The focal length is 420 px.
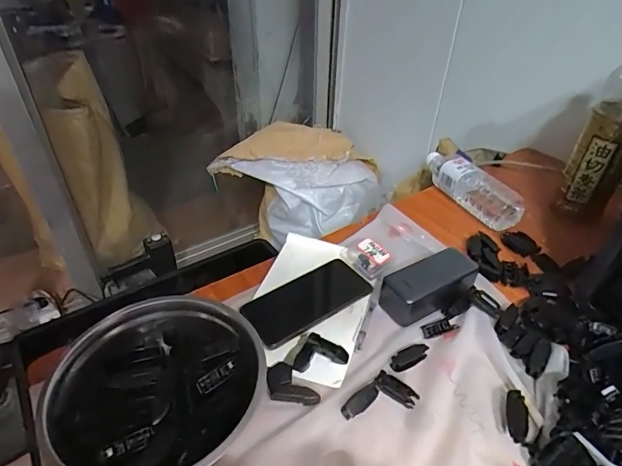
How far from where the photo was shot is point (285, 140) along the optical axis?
3.852 feet

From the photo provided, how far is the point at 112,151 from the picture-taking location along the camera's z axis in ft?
3.736

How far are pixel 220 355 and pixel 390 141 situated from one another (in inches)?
47.10

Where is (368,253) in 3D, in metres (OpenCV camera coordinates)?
(0.082, 0.029, 0.591)

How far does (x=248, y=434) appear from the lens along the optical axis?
43.4 cm

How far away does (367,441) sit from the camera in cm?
41.7

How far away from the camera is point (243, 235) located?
1451 mm

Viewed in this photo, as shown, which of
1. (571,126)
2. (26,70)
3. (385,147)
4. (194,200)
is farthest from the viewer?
(194,200)

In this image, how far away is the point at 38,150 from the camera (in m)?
1.040

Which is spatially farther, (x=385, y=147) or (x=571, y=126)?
(x=385, y=147)

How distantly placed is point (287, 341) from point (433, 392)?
0.175 metres

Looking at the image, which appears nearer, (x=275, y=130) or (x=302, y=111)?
(x=275, y=130)

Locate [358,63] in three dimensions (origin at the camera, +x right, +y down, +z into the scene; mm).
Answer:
(149, -537, 1319)

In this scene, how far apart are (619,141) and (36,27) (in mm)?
2218

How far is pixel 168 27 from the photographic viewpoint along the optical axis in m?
1.538

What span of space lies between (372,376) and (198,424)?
0.193 metres

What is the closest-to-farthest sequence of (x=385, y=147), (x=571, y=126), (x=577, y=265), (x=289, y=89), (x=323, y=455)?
1. (x=323, y=455)
2. (x=577, y=265)
3. (x=571, y=126)
4. (x=289, y=89)
5. (x=385, y=147)

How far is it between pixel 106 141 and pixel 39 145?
0.152 m

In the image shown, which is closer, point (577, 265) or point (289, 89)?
point (577, 265)

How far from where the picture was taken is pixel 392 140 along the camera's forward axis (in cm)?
147.9

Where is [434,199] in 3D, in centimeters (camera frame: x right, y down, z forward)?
(22.0, -6.0, 74.2)

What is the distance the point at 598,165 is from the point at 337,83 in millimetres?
864

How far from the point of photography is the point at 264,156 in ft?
3.899
